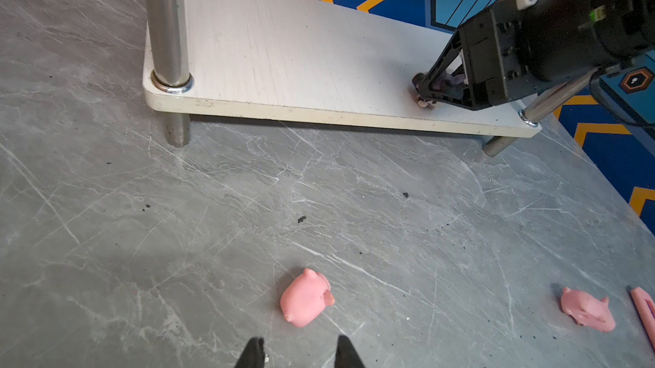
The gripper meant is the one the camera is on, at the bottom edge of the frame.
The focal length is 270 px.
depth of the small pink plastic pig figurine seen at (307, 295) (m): 0.203
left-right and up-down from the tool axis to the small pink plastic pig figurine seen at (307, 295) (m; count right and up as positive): [0.008, -0.065]
